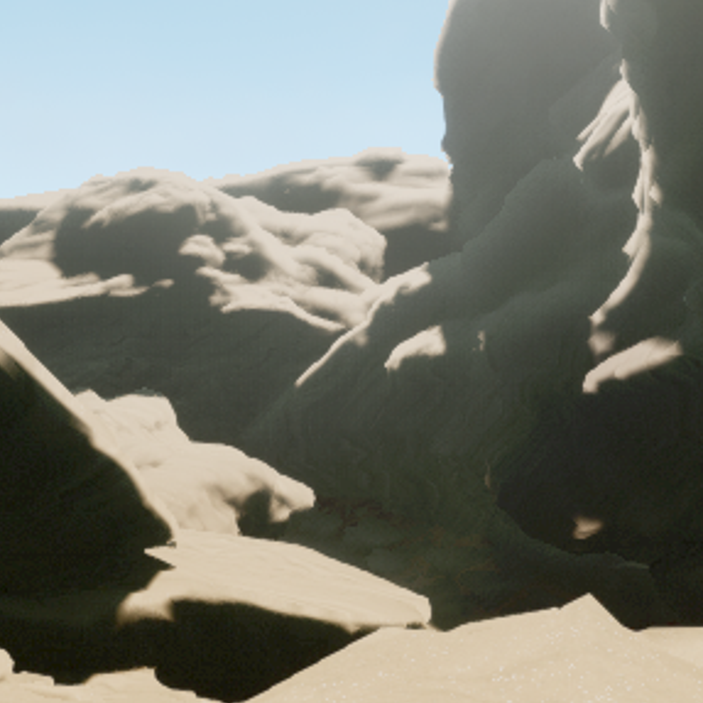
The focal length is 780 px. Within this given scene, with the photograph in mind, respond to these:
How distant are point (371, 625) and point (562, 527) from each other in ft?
69.3

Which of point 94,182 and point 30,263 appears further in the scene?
point 94,182

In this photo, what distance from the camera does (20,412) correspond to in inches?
385

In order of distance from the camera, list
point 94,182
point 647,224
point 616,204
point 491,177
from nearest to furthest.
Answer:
point 647,224, point 616,204, point 94,182, point 491,177

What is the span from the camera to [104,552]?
12.5 metres

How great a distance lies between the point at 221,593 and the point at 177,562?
2275mm

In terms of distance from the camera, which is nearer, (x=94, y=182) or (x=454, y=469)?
(x=454, y=469)

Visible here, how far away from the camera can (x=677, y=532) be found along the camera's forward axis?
29.1 metres

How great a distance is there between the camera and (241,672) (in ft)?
41.7

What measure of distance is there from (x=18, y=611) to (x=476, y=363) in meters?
37.5

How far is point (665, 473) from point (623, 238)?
15.8 meters

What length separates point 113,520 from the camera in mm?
12265

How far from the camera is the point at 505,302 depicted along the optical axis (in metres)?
49.2

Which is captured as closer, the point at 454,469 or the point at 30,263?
the point at 454,469

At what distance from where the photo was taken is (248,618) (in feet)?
42.2

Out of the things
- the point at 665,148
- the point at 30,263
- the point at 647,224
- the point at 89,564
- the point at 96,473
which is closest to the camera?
the point at 96,473

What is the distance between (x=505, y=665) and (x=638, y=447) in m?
33.0

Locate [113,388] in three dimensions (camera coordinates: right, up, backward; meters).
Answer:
(-18.73, -2.50, -62.29)

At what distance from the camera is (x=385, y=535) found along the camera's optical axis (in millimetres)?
52429

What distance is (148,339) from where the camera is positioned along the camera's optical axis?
2297 inches

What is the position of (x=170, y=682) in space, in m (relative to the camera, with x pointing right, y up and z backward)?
(-2.55, -4.53, -11.62)

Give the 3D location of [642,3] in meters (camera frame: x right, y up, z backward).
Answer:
(10.96, 13.16, -28.20)

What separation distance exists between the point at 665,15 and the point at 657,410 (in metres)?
15.1
